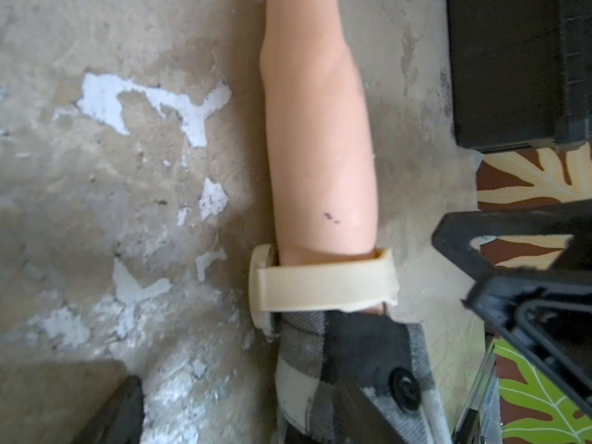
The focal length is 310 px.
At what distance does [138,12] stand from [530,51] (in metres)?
0.44

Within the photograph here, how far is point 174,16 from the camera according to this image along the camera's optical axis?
0.11 m

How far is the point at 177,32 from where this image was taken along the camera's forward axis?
0.351 ft

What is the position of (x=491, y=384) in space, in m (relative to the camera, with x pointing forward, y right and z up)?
(0.600, 0.327, -0.262)

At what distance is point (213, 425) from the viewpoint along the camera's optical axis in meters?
0.12

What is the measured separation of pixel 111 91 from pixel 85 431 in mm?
87

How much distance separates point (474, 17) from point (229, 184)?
1.433ft

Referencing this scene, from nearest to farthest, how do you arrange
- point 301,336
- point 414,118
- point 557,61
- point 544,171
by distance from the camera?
point 301,336
point 414,118
point 557,61
point 544,171

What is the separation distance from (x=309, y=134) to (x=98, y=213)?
0.07 metres

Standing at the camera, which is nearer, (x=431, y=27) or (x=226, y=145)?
(x=226, y=145)

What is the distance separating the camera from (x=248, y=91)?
0.448ft

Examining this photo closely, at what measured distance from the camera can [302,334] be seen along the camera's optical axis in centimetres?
11.2

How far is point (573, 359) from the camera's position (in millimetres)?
122

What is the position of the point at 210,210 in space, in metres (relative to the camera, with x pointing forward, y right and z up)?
(0.117, -0.034, 0.004)

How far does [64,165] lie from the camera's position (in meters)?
0.08

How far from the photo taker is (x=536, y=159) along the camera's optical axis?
57.7 centimetres

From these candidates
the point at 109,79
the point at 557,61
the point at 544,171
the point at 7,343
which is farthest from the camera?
the point at 544,171

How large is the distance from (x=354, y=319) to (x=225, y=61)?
0.11m

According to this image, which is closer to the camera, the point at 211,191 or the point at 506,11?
the point at 211,191

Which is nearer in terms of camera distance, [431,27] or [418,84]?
[418,84]

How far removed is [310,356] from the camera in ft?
0.36

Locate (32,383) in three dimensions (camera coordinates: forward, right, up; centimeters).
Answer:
(6.9, -6.8, -3.9)

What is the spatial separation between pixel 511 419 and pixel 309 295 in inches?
28.97
